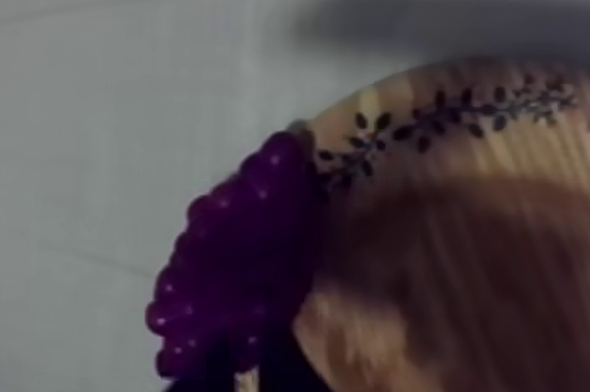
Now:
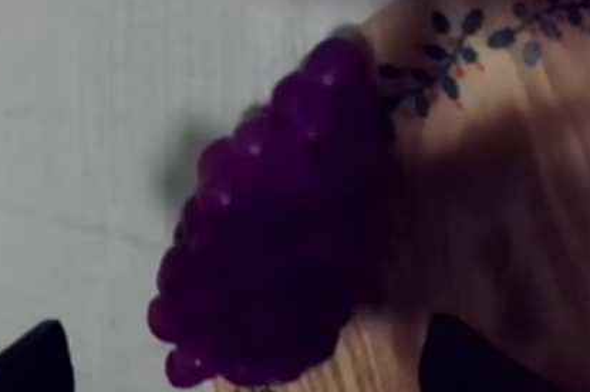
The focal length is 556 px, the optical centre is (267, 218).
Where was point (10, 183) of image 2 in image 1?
[43, 221]
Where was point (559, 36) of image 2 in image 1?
[443, 131]
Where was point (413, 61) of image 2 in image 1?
[342, 149]
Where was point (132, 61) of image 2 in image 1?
[148, 135]
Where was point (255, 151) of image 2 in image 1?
[224, 205]
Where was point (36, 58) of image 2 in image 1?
[74, 124]
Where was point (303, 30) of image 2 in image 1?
[270, 122]
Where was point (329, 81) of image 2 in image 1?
[275, 161]
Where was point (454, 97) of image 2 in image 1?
[369, 174]
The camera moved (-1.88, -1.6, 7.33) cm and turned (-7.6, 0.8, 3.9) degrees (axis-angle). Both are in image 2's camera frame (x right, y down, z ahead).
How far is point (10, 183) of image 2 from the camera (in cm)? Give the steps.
Match in image 1: (43, 221)
Lens distortion: too large to triangulate
Estimated depth ≈ 28.8 cm
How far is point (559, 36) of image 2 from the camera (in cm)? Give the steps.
Match in image 1: (443, 131)
Lens distortion: too large to triangulate
Estimated depth ≈ 13.8 cm
